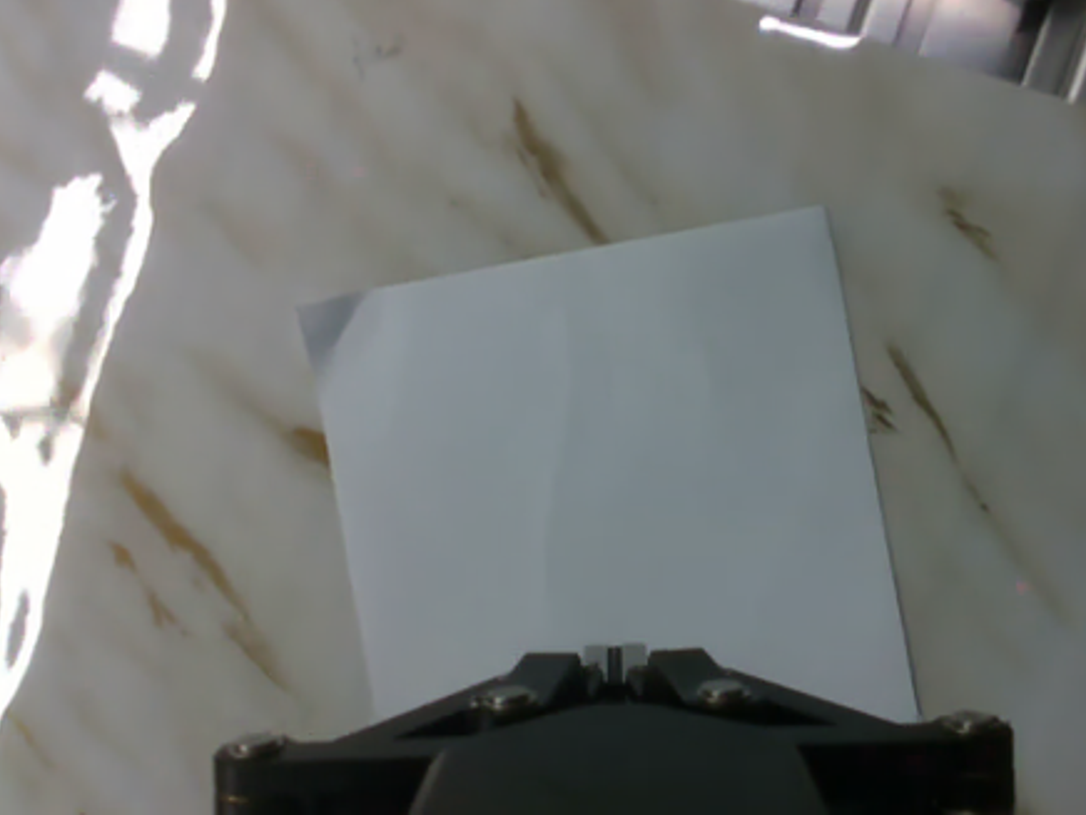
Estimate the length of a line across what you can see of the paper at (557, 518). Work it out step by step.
Physical size ≈ 20.8 cm
Edges: (348, 557), (870, 462)
Size in the image = √((870 − 348)² + (557 − 462)²) = 531 px
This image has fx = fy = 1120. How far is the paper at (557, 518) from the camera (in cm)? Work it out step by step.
Depth = focal length × physical size ÷ size in the image = 1120 × 20.8 ÷ 531 = 43.9 cm
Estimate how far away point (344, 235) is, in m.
0.443
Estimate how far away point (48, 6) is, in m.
0.451
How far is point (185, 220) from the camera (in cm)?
44.9
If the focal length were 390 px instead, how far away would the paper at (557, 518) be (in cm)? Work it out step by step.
Depth = focal length × physical size ÷ size in the image = 390 × 20.8 ÷ 531 = 15.3 cm
